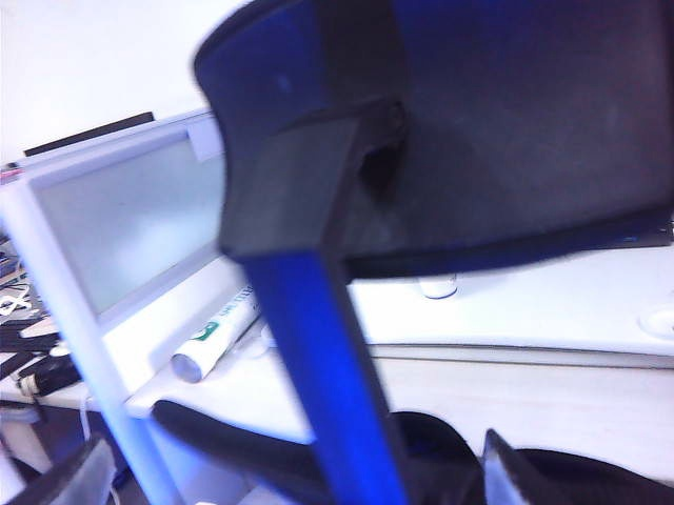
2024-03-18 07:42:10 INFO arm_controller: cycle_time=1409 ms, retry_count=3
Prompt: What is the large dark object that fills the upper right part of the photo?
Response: It appears to be the backrest of a chair, seen from behind.

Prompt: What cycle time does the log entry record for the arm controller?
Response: The log entry records a cycle time of 1409 ms.

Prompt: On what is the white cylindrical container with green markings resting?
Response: It is resting on a white desk surface.

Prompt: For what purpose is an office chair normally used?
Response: Sitting at a desk

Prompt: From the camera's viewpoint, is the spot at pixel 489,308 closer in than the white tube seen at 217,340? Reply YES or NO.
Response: YES

